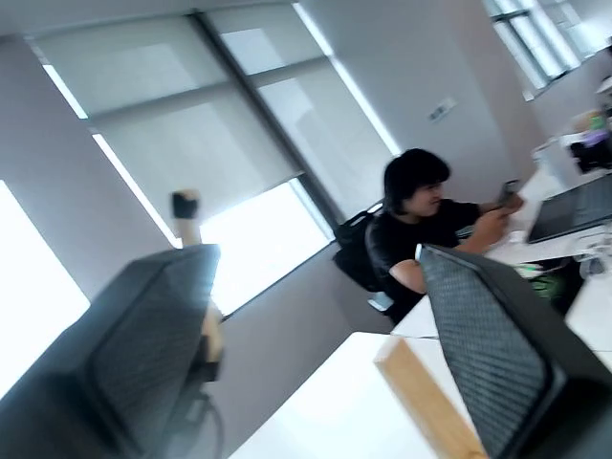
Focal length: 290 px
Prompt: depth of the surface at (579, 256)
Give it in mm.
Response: 622 mm

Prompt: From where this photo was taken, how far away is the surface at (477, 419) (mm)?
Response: 68 mm

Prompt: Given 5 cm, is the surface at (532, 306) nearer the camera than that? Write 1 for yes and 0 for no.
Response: 0

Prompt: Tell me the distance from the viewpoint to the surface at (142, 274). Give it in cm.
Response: 6.8 cm

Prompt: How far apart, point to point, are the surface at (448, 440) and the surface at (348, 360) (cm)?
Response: 59.8 cm

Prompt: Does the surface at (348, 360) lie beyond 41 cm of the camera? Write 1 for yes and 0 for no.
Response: 1

